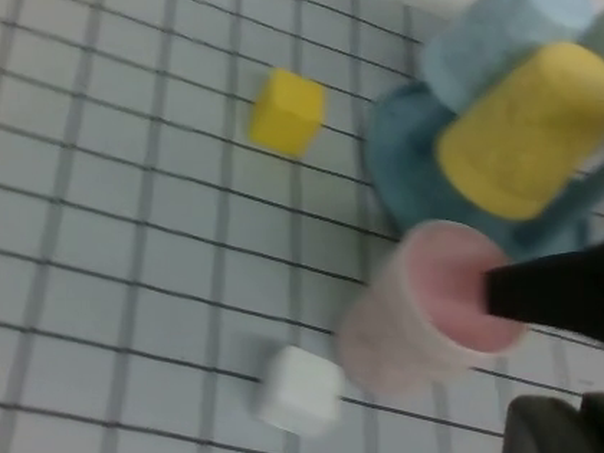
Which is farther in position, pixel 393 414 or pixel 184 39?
pixel 184 39

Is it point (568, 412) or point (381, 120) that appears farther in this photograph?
point (381, 120)

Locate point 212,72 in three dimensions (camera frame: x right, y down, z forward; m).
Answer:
(-0.066, -0.114, 0.643)

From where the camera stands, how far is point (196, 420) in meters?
0.474

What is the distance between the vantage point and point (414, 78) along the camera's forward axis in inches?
29.88

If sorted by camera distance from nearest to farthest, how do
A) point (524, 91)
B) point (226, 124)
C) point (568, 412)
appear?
point (568, 412) → point (524, 91) → point (226, 124)

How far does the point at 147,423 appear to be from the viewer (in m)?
0.460

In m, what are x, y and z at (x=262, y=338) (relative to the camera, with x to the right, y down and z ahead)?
(-0.024, 0.068, 0.525)

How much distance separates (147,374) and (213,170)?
0.165 m

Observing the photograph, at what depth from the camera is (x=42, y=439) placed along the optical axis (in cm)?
42.7

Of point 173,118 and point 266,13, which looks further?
point 266,13

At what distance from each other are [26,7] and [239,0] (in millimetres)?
182

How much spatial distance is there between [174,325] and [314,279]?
0.361 ft

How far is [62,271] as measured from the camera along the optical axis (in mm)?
487

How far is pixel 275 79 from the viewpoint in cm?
61.0

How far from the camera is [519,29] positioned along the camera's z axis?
0.573m

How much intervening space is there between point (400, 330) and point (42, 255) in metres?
0.204

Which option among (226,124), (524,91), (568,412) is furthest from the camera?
(226,124)

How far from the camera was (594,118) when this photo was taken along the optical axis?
531 millimetres

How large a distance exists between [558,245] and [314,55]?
0.243 metres

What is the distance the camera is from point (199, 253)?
1.770 feet

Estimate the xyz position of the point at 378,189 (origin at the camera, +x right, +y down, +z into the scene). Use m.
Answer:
(0.056, -0.027, 0.646)

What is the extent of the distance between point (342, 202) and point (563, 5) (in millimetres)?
191
